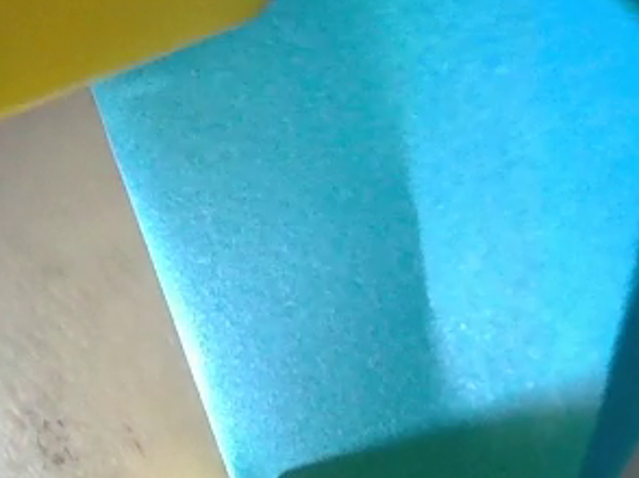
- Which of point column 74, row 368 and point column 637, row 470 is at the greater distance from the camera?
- Point column 74, row 368
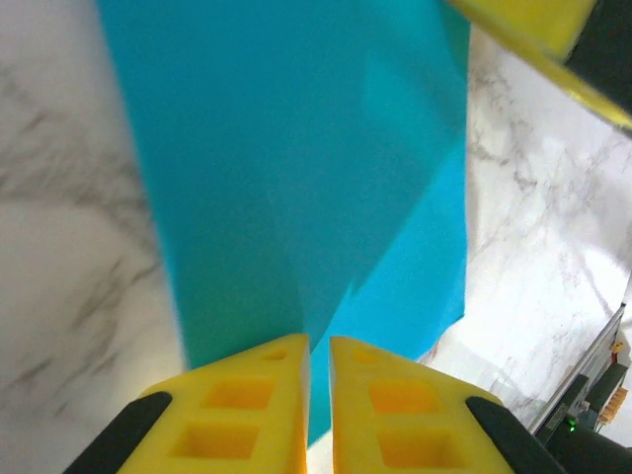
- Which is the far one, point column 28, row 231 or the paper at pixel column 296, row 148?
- The paper at pixel column 296, row 148
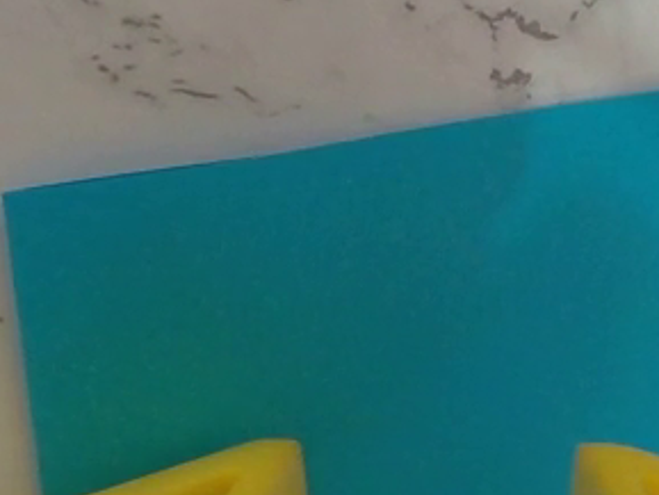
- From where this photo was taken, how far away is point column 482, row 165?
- Around 10.5 cm
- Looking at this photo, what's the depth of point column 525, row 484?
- Around 11.7 cm
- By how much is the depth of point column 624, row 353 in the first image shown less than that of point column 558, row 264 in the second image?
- 16.6 cm
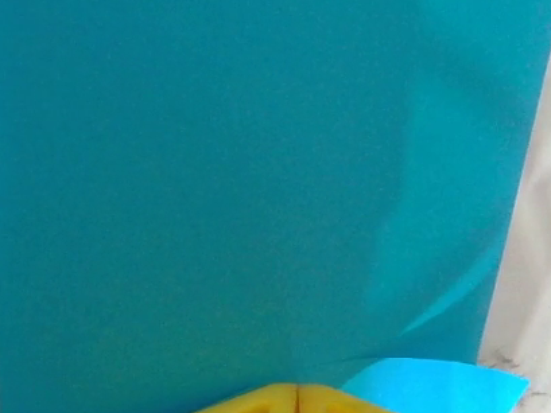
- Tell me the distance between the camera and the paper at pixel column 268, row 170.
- Around 7.7 cm
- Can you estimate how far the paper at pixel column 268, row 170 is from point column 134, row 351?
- Around 3.1 cm
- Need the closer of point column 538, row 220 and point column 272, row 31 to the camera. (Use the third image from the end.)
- Point column 272, row 31
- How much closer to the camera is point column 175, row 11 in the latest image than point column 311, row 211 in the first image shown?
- 2.3 cm
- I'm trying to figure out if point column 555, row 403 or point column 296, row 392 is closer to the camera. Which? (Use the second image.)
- Point column 296, row 392
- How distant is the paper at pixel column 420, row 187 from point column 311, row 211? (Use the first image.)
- Around 1.2 cm
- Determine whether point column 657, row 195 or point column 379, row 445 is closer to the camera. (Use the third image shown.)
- Point column 379, row 445
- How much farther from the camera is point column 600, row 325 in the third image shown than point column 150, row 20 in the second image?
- 6.7 cm
